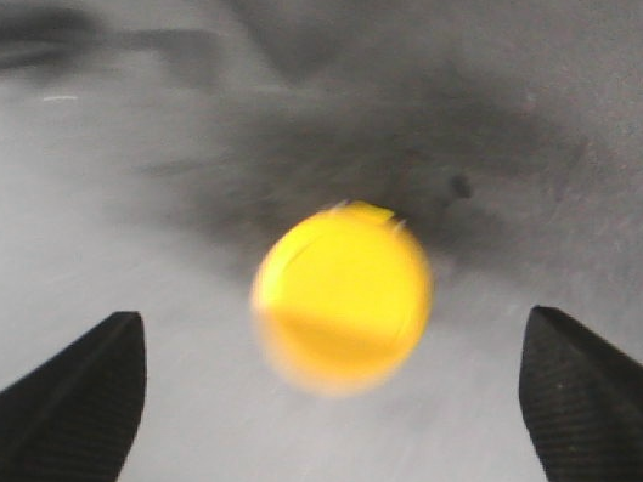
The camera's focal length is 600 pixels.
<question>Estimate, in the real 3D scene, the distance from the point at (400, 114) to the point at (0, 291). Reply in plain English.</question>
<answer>Around 15.2 cm, point to point.</answer>
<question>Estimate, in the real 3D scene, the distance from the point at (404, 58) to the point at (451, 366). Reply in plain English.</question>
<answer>Around 10.7 cm, point to point.</answer>
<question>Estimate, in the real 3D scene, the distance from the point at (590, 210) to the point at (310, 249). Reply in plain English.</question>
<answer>Around 11.9 cm, point to point.</answer>
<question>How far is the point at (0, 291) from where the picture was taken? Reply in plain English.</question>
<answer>The depth is 21.3 cm.</answer>
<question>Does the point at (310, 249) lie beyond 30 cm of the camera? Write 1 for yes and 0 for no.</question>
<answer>0</answer>
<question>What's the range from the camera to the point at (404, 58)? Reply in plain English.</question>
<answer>Close to 20.5 cm.</answer>
